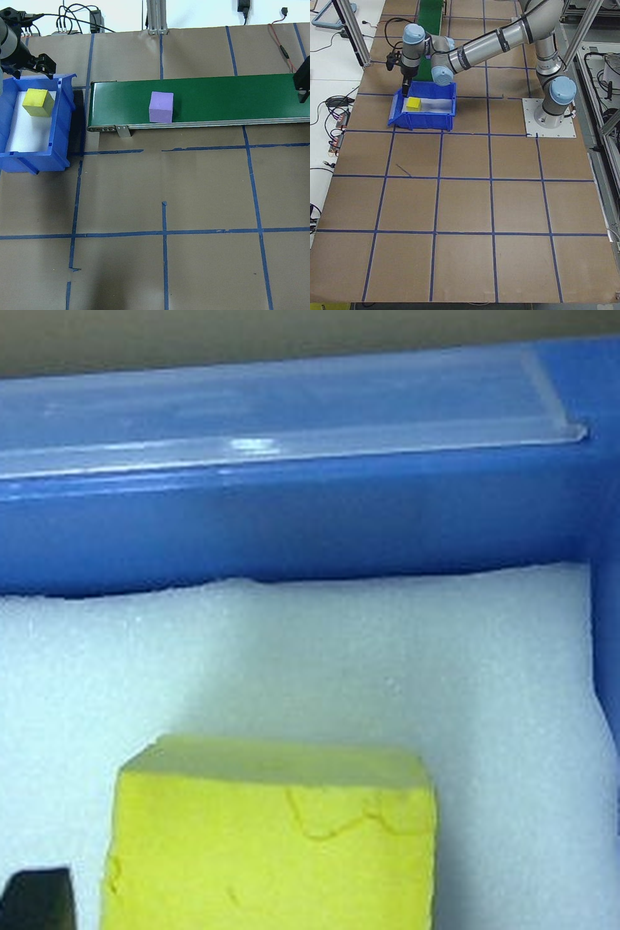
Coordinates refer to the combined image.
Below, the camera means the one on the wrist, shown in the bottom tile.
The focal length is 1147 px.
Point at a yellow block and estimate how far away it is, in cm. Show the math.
Location: (269, 906)
Edge pixels: (101, 901), (433, 921)
Span in pixels = √((433 - 101)² + (921 - 901)²) = 333 px
True span ≈ 6.1 cm
Distance from the camera = focal length × true span / span in pixels = 1147 × 6.1 / 333 = 21.0 cm
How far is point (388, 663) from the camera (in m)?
0.276
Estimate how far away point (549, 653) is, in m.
0.274
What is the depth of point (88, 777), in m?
0.274
